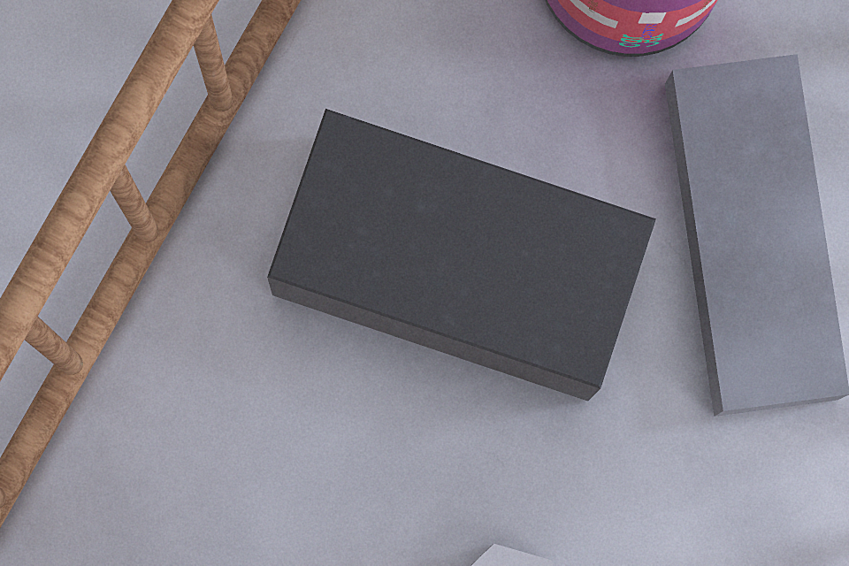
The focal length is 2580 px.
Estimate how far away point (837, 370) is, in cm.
80.4
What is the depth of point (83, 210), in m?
0.677
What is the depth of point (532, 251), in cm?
78.2
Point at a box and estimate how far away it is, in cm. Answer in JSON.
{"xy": [460, 256], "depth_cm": 78.1}
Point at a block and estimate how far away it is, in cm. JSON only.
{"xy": [756, 235], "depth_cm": 80.9}
